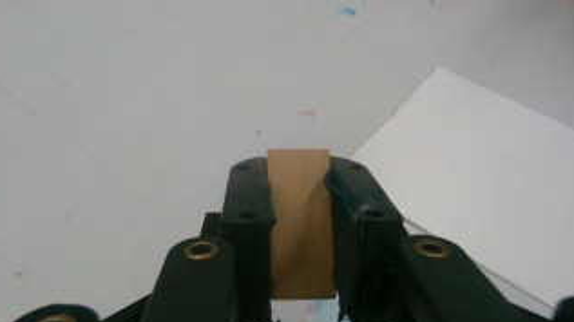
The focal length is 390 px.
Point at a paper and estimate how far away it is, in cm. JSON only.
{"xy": [507, 185], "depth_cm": 21.3}
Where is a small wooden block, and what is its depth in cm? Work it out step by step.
Location: (297, 167)
Endpoints: (299, 150), (303, 298)
Apparent size = sqrt((303 - 299)**2 + (298 - 150)**2) = 148 px
Physical size ~ 3.8 cm
Distance = focal length * physical size / apparent size = 390 * 3.8 / 148 = 10.0 cm
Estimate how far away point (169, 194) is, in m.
0.222
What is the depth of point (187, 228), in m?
0.213
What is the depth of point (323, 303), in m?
0.193
